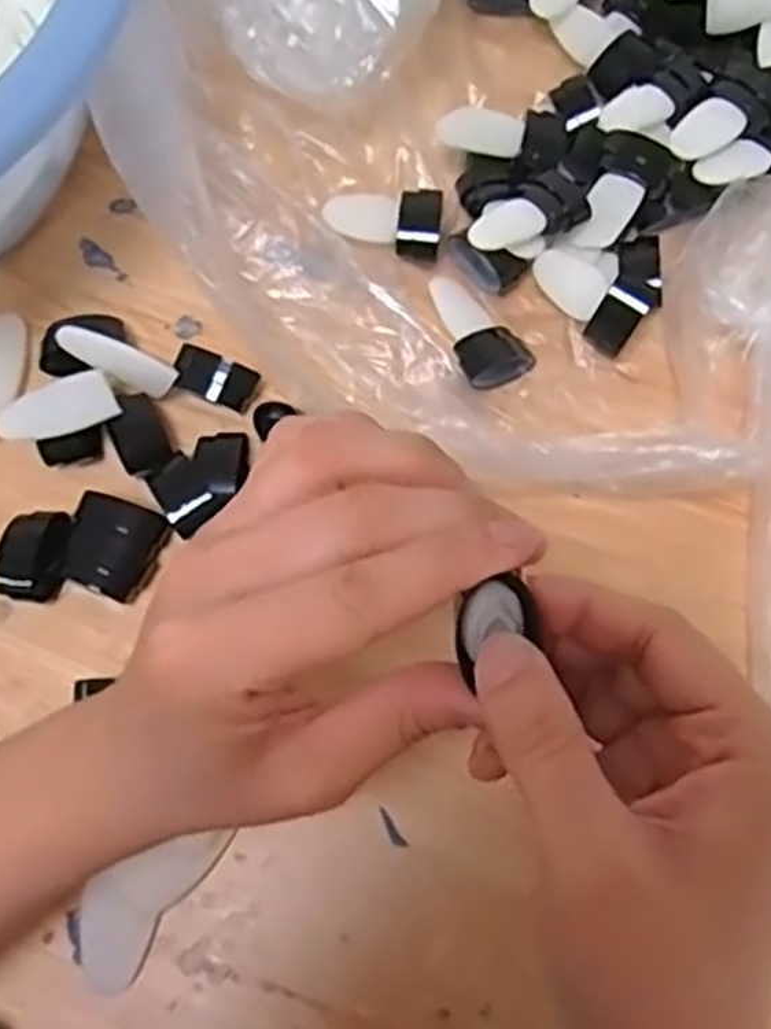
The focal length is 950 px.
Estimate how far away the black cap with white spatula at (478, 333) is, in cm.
39.1
